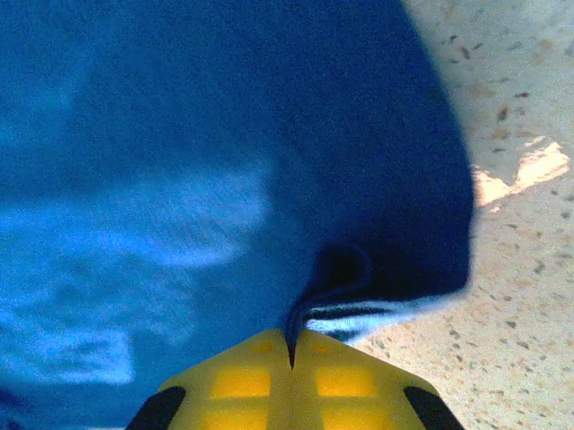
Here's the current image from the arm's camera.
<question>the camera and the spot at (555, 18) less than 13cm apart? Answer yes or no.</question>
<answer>Yes.</answer>
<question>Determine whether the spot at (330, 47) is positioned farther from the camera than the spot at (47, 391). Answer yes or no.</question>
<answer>No.</answer>
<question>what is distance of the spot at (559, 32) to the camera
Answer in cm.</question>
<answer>6.8cm.</answer>
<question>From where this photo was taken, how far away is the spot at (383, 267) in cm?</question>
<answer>11.3cm.</answer>
